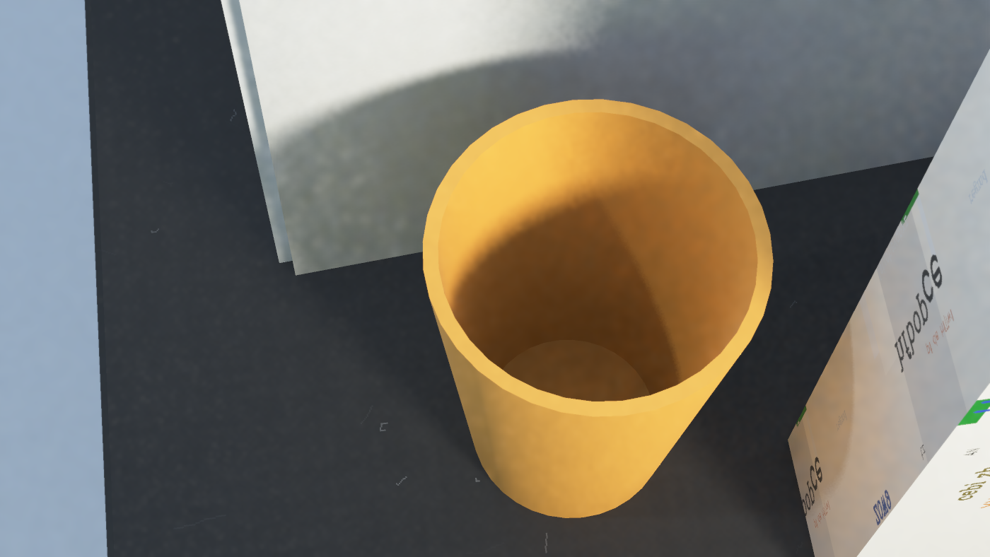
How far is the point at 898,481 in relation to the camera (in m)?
0.344

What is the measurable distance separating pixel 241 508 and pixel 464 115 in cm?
11.1

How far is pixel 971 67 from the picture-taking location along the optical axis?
0.425 metres

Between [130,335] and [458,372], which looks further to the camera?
[130,335]

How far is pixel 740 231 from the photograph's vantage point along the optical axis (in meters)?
0.353

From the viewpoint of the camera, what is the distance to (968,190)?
0.285 m

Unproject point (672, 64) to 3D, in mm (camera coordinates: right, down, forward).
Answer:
(39, -48, 392)

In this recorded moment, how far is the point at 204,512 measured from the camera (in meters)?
0.423

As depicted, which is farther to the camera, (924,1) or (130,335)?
(130,335)

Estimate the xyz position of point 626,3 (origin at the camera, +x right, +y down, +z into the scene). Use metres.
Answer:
(0.027, -0.057, 0.365)

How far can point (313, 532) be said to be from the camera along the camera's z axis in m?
0.421

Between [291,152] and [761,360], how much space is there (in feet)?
0.434

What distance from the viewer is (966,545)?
388 mm

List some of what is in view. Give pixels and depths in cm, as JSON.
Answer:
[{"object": "cup", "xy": [591, 294], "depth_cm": 41.8}]

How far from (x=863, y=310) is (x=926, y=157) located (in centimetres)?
12.6

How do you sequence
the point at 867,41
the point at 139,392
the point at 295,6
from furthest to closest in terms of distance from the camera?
the point at 139,392 → the point at 867,41 → the point at 295,6

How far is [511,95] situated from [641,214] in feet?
0.128

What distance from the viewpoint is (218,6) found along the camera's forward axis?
482mm
